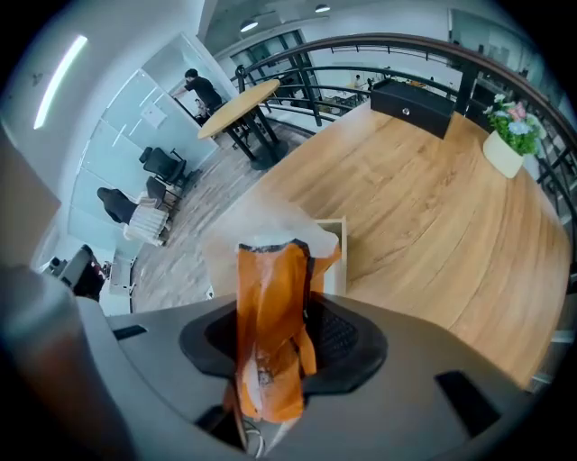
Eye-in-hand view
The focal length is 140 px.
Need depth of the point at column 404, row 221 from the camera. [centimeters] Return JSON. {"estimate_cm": 20.2}
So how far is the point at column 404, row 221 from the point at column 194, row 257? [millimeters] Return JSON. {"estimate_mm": 2104}
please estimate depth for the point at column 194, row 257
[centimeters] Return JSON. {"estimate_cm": 164.3}
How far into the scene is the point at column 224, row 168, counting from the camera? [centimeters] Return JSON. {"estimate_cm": 208.1}
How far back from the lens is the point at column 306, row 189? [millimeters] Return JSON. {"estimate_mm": 311}
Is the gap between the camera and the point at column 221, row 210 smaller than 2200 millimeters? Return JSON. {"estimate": true}
